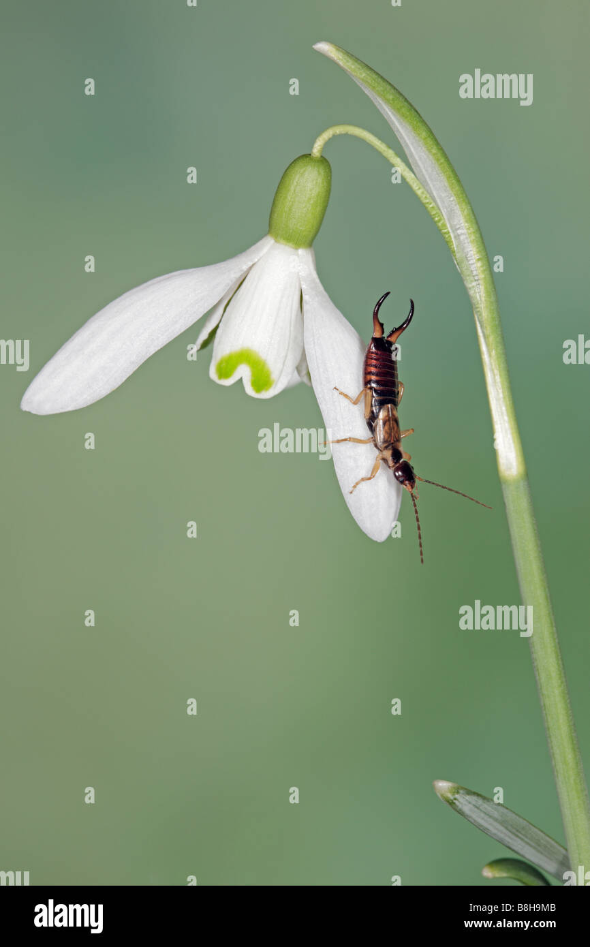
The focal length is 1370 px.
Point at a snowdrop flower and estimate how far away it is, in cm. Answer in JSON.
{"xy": [245, 339], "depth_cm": 10.6}
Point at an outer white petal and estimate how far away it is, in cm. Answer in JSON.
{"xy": [338, 412], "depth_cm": 10.6}
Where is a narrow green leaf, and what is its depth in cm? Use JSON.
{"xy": [505, 827], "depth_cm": 10.5}
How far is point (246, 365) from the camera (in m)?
0.107
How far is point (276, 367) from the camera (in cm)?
10.7
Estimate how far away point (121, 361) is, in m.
0.103
